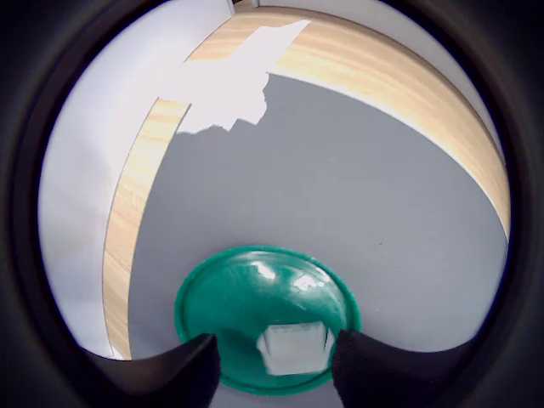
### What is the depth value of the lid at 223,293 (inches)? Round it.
4 inches.

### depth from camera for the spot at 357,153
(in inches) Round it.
4 inches.

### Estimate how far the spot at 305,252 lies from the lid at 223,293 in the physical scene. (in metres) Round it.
0.04 metres.

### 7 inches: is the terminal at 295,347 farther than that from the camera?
No.

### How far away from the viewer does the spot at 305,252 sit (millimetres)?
99 millimetres.

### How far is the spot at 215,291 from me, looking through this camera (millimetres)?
98 millimetres.

